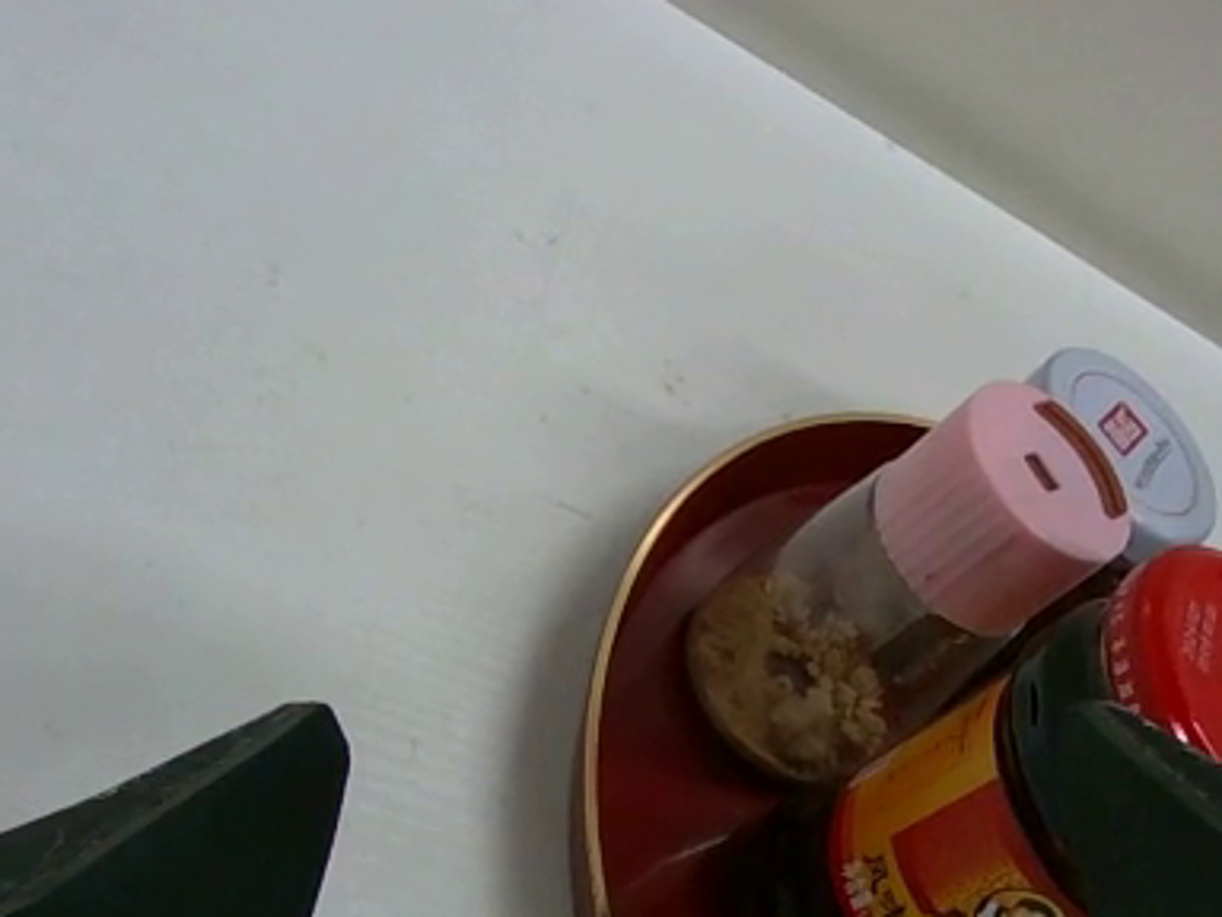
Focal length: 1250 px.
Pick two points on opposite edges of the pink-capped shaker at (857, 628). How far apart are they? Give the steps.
Real span: about 11.4 cm
Endpoints: (721, 731), (1100, 446)
Span in the image = sqrt((1100 - 721)^2 + (731 - 446)^2) = 474 px
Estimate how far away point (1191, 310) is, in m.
0.631
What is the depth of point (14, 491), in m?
0.254
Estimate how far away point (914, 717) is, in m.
0.299
